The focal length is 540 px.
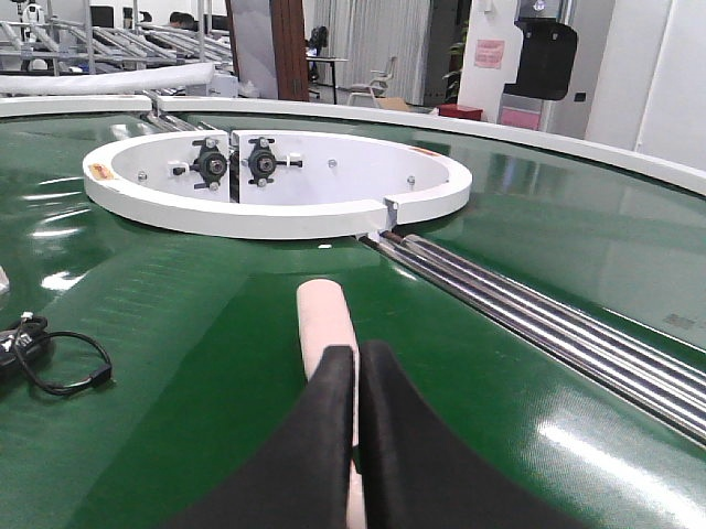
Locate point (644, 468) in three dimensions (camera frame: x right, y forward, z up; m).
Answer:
(0.190, 0.357, -0.145)

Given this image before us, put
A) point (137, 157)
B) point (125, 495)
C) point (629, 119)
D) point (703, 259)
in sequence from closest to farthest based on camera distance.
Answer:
point (125, 495) → point (703, 259) → point (137, 157) → point (629, 119)

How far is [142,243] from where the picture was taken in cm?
64.8

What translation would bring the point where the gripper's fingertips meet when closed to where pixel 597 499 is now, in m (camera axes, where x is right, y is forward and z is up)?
(0.147, 0.210, -0.123)

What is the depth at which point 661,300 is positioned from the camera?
616mm

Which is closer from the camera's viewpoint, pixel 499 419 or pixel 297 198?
pixel 499 419

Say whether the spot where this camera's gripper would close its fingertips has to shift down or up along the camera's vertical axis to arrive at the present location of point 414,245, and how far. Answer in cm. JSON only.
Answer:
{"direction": "up", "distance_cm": 3.2}

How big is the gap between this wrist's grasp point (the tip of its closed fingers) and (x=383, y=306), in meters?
0.426

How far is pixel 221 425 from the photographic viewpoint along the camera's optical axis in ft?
1.199

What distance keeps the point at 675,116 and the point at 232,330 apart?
360.2 cm

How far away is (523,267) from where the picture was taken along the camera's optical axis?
0.680 m

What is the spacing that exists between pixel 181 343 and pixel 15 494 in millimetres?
169

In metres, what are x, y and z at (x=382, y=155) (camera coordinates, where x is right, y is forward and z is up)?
(0.064, 1.169, 0.196)

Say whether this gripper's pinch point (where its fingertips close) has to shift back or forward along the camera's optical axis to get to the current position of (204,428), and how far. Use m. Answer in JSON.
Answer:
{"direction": "forward", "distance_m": 0.242}

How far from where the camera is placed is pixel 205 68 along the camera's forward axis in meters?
1.970

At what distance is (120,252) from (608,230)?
0.691m

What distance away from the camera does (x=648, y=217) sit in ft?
3.037

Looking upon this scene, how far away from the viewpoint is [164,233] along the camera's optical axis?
67.8cm

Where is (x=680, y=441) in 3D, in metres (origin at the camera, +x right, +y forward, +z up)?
(0.230, 0.385, -0.137)

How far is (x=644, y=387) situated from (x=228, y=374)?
0.334 meters

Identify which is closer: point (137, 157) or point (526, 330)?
point (526, 330)

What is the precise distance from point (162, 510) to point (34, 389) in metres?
0.156

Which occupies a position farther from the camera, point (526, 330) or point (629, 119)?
point (629, 119)

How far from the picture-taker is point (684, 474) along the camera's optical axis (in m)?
0.354

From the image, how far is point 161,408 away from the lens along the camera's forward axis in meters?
0.377

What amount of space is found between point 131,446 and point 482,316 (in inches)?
13.22

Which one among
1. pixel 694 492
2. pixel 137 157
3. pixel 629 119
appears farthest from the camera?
pixel 629 119
